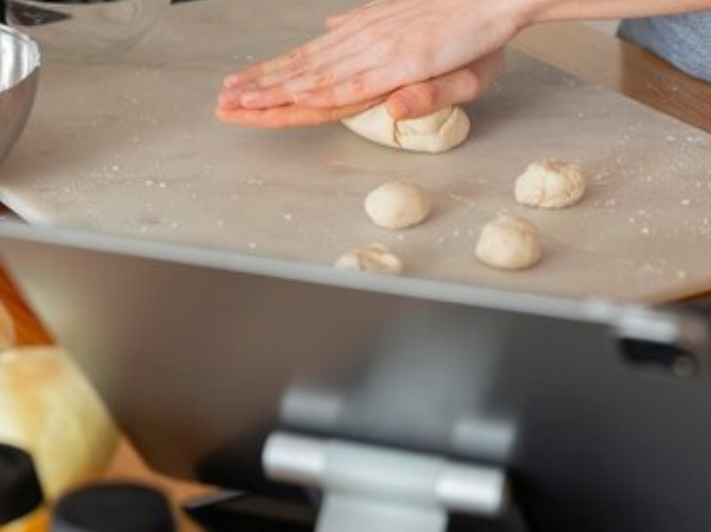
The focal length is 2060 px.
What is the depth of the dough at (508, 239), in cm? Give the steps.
Opposite edges: (474, 246), (542, 246)
Real size ~ 3.8 cm
Size in the image = 542 - 474 = 68 px
Depth = focal length * real size / size in the image = 2060 * 3.8 / 68 = 115.1 cm
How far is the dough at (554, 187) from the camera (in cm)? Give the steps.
Opposite edges: (513, 184), (587, 184)
Real size ~ 4.4 cm
Size in the image = 587 - 513 = 74 px
Depth = focal length * real size / size in the image = 2060 * 4.4 / 74 = 122.5 cm
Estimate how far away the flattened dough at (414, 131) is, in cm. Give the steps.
Opposite edges: (342, 124), (470, 126)
Real size ~ 8.3 cm
Size in the image = sqrt((470 - 342)**2 + (126 - 124)**2) = 128 px
Depth = focal length * real size / size in the image = 2060 * 8.3 / 128 = 133.6 cm
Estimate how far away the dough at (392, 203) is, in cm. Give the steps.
Opposite edges: (363, 206), (430, 206)
Real size ~ 3.9 cm
Size in the image = 430 - 363 = 67 px
Depth = focal length * real size / size in the image = 2060 * 3.9 / 67 = 119.9 cm
